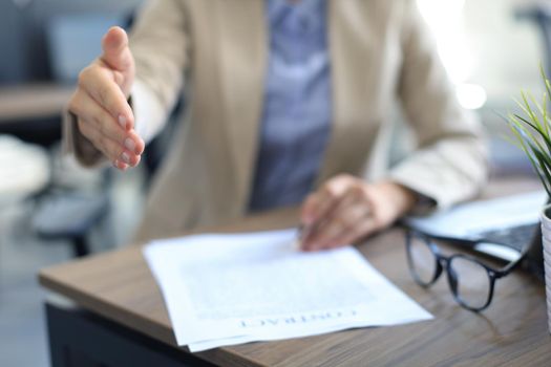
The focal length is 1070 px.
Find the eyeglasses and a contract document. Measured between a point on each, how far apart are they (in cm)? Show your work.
Eyeglasses: at (457, 268), depth ≈ 105.4 cm
Contract document: at (270, 288), depth ≈ 100.8 cm
Difference in the image plane ≈ 18.4 cm
Depth difference = 105.4 − 100.8 = 4.6 cm
Straight-line distance = √(difference in the image plane² + depth difference²) = √(18.4² + 4.6²) = 19.0 cm
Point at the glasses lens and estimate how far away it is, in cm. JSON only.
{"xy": [469, 282], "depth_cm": 101.7}
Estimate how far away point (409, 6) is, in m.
1.44
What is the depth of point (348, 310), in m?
0.96
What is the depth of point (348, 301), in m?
0.98
